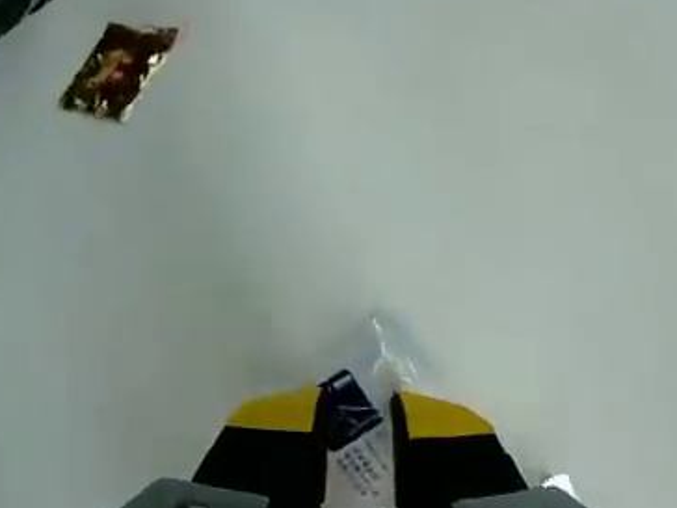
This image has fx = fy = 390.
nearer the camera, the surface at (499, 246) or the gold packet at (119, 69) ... the surface at (499, 246)
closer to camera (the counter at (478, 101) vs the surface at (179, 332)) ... the surface at (179, 332)
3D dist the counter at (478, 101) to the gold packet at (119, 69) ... 18.6 cm
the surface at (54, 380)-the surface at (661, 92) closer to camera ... the surface at (54, 380)
